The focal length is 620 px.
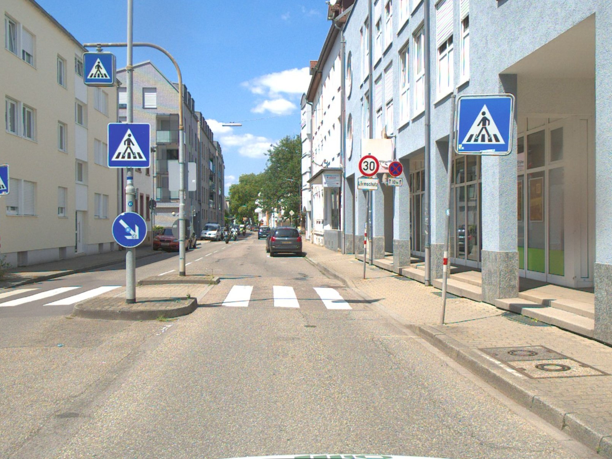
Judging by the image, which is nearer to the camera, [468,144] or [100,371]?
[100,371]

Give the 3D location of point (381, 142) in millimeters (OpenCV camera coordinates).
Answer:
(2360, -2566, 19101)

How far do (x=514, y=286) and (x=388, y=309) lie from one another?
2.37 meters

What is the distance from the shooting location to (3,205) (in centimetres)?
2128

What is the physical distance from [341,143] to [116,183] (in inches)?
570

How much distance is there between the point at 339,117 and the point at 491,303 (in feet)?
74.3

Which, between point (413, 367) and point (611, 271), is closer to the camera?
point (413, 367)

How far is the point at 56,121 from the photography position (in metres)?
26.6

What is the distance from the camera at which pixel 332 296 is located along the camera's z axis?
549 inches

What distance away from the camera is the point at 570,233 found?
11.6m

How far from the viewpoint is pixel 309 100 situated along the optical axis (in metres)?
50.0

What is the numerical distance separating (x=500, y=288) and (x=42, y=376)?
768 centimetres

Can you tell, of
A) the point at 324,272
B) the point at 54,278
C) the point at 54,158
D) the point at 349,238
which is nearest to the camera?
the point at 54,278

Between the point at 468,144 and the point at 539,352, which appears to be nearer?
the point at 539,352

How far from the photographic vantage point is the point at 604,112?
7.53 m

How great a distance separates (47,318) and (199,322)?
265 centimetres

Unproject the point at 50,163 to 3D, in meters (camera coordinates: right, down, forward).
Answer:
(-10.67, -2.64, 25.86)

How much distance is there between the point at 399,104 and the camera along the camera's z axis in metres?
18.9

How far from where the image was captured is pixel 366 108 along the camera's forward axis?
984 inches

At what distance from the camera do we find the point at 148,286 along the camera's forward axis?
51.3 ft

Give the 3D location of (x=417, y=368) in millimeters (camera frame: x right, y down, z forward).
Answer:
(1236, 1457, 6808)

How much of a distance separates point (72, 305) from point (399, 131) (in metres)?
11.0

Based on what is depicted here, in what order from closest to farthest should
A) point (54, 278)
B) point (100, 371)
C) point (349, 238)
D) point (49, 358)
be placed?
1. point (100, 371)
2. point (49, 358)
3. point (54, 278)
4. point (349, 238)
